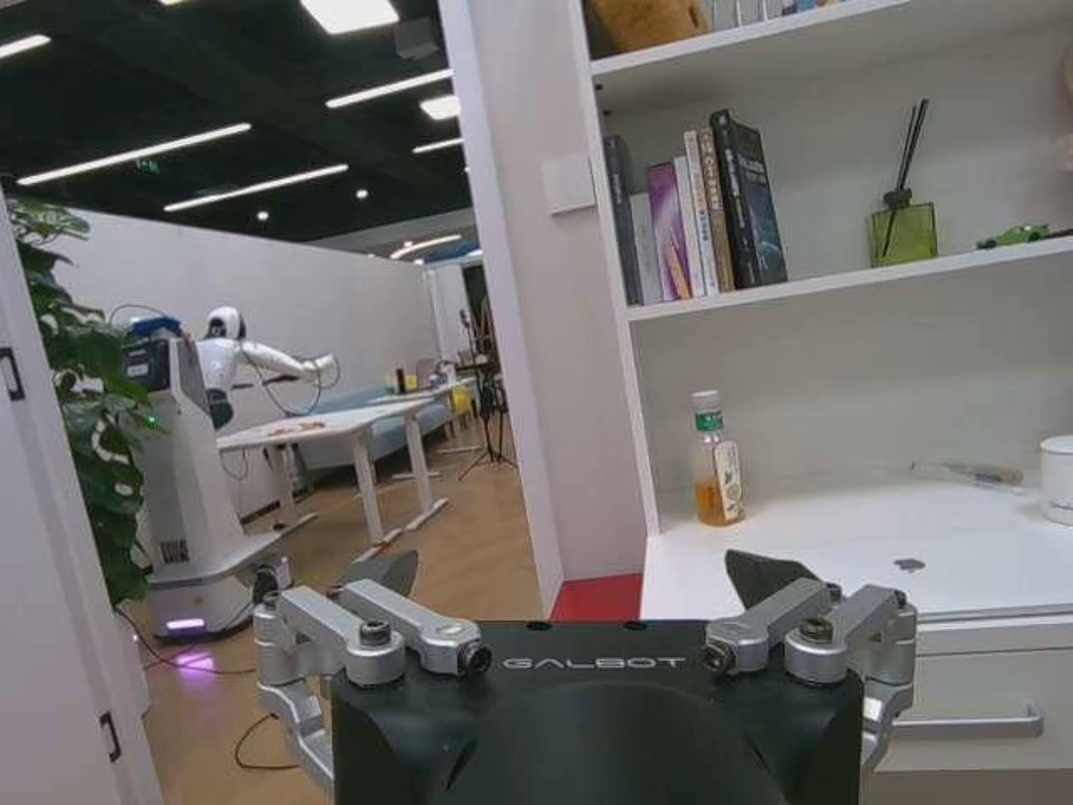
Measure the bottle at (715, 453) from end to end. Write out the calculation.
Actual size ≈ 20.6 cm
Opposite edges: (710, 391), (721, 526)
Apparent size = √((721 − 710)² + (526 − 391)²) = 135 px
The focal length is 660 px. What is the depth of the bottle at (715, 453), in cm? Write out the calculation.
Distance from the camera = focal length × actual size ÷ apparent size = 660 × 20.6 ÷ 135 = 100.7 cm
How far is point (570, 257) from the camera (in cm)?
120.8
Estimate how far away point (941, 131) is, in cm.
105.7
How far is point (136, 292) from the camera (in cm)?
420.1
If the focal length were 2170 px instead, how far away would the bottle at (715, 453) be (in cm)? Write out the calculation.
Distance from the camera = focal length × actual size ÷ apparent size = 2170 × 20.6 ÷ 135 = 331.1 cm
